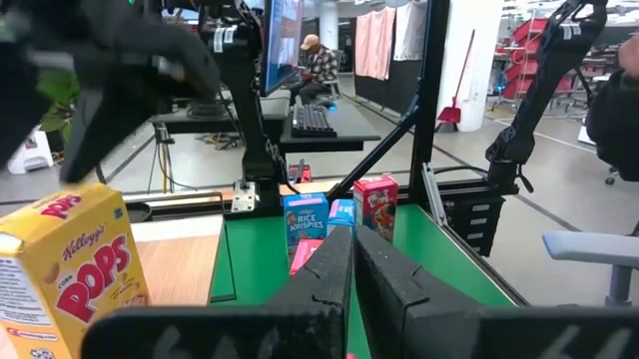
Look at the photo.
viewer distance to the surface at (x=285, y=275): 54.8 cm
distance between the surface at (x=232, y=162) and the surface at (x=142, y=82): 315.5 cm
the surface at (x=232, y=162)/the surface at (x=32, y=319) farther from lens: The surface at (x=232, y=162)
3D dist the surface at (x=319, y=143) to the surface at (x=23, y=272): 97.7 cm
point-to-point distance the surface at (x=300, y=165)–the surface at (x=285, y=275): 176.3 cm
